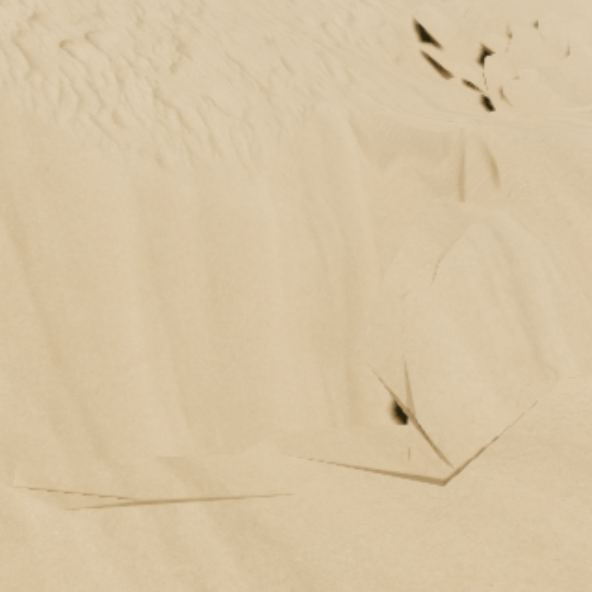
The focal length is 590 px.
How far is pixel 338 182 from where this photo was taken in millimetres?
7610

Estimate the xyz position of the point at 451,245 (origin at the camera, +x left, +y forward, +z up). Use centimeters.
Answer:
(-136, 534, 44)

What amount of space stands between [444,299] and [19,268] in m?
4.11

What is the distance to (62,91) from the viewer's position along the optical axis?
20.6 ft

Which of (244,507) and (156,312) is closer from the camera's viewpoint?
(244,507)

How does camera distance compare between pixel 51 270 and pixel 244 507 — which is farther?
pixel 51 270

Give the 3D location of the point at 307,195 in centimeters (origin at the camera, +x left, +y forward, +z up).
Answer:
(-11, 733, 124)

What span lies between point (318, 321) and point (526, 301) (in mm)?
2567

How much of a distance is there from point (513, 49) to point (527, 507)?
28.7ft

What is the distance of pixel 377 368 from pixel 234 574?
1897 millimetres

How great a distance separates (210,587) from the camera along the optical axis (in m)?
3.70

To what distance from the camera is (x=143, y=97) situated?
22.0 ft

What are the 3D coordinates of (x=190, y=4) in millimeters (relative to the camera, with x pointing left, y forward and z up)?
(1591, 8669, 4323)

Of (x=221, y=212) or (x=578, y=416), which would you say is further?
(x=221, y=212)

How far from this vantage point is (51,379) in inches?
232

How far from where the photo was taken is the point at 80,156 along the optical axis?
602 centimetres

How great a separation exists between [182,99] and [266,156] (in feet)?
3.95

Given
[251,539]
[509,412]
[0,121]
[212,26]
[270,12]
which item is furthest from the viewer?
[270,12]

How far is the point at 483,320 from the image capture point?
16.7 feet

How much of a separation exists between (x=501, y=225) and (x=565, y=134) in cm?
146

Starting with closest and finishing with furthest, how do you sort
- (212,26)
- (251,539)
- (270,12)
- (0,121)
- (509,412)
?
(251,539) → (509,412) → (0,121) → (212,26) → (270,12)

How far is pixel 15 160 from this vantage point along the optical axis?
583 centimetres

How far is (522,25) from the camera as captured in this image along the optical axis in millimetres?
10529
